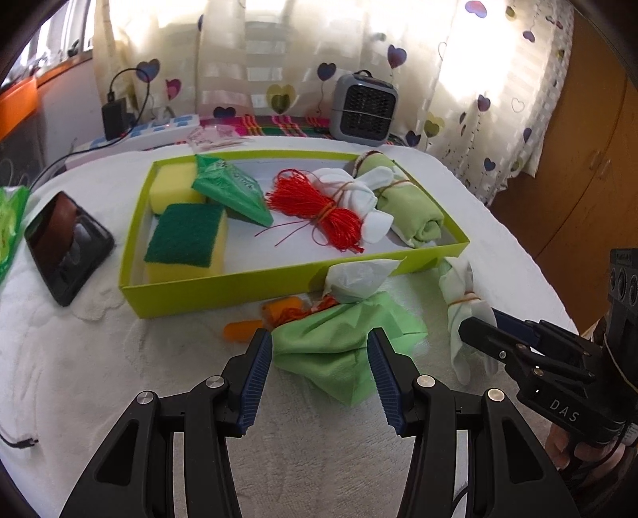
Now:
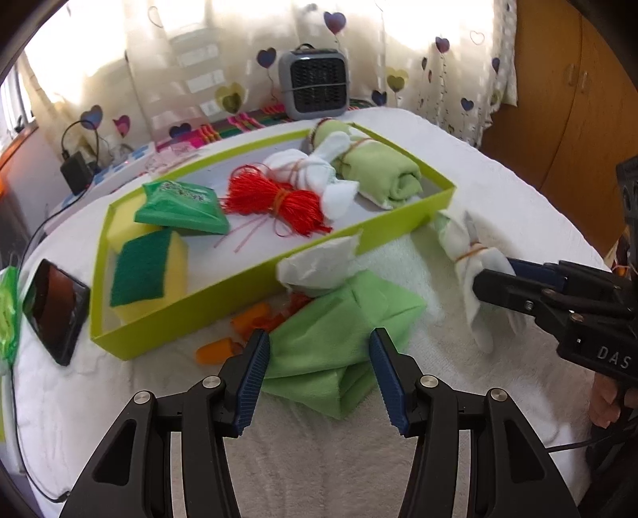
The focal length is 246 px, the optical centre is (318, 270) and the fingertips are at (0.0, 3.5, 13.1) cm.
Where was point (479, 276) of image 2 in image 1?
[466, 322]
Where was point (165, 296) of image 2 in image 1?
[209, 267]
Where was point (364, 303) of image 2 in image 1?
[378, 318]
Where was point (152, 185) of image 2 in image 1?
[206, 159]
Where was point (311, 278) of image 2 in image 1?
[356, 285]
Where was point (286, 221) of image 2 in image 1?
[324, 231]
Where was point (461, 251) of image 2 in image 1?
[456, 297]
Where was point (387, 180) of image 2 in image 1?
[418, 222]
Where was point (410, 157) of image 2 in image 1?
[438, 206]
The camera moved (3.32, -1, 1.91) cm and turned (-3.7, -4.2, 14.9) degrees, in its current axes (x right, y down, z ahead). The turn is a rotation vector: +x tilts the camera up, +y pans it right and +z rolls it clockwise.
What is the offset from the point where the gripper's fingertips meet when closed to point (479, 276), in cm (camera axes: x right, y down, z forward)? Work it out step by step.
Same point in image 1: (466, 322)
Lens distortion: too large to triangulate
Depth by eye: about 11.9 cm
Right of the camera: about 9.2 cm
Down from the camera: about 0.3 cm
Offset = (right, down, depth) - fingertips = (9.2, 0.3, 11.9) - (0.0, 3.5, 13.1) = (9.2, -3.2, -1.2) cm
Between the fingers? no
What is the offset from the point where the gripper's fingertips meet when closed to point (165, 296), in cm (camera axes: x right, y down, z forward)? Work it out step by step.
Same point in image 1: (209, 267)
Lens distortion: too large to triangulate
Depth by eye: about 11.8 cm
Right of the camera: about -8.5 cm
Down from the camera: about 1.4 cm
Offset = (right, down, depth) - fingertips = (-8.5, 1.4, 11.8) - (0.0, 3.5, 13.1) = (-8.5, -2.1, -1.3) cm
Between the fingers? no
